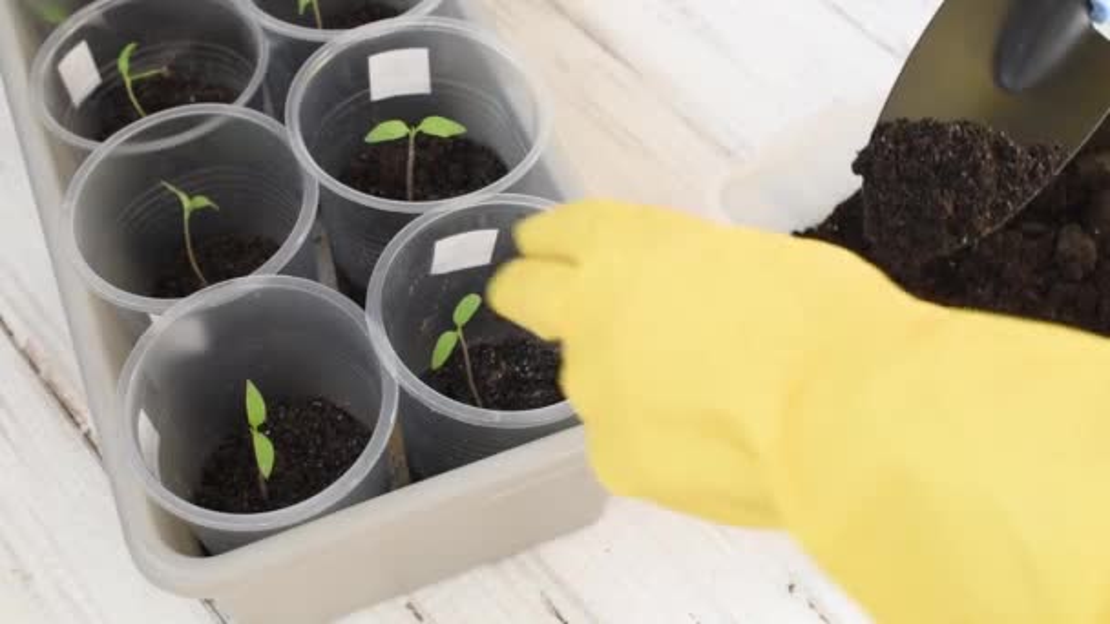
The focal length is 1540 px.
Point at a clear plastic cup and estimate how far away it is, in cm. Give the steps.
Pixel: (429, 312)
Edge pixels: (444, 214), (455, 466)
Span in pixels = sqrt((455 - 444)^2 + (466 - 214)^2) = 252 px
True span ≈ 7.4 cm
Depth = focal length * true span / span in pixels = 1540 * 7.4 / 252 = 45.2 cm
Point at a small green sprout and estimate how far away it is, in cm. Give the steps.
Pixel: (260, 436)
Edge pixels: (249, 380), (267, 499)
Span in pixels = sqrt((267 - 249)^2 + (499 - 380)^2) = 120 px
True span ≈ 3.3 cm
Depth = focal length * true span / span in pixels = 1540 * 3.3 / 120 = 42.4 cm
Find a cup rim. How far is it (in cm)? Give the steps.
Pixel: (260, 517)
Edge pixels: (121, 378), (384, 451)
Span in pixels = sqrt((384 - 121)^2 + (451 - 378)^2) = 273 px
True span ≈ 7.3 cm
Depth = focal length * true span / span in pixels = 1540 * 7.3 / 273 = 41.2 cm
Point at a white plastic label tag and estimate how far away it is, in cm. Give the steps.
Pixel: (464, 252)
Edge pixels: (431, 263), (499, 232)
Span in pixels = sqrt((499 - 431)^2 + (263 - 232)^2) = 75 px
True span ≈ 2.2 cm
Depth = focal length * true span / span in pixels = 1540 * 2.2 / 75 = 45.2 cm
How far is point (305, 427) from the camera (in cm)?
45.8
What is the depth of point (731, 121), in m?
0.569
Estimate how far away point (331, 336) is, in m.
0.453
